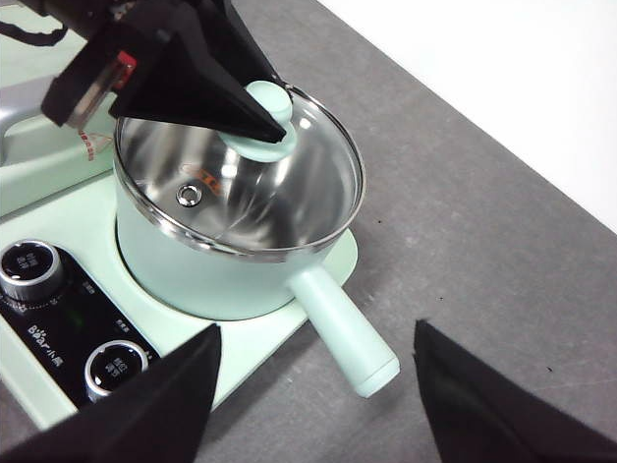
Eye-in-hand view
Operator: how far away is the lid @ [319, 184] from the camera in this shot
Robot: ~0.316 m
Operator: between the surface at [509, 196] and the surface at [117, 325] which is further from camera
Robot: The surface at [509, 196]
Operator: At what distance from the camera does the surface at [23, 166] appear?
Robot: ~0.290 m
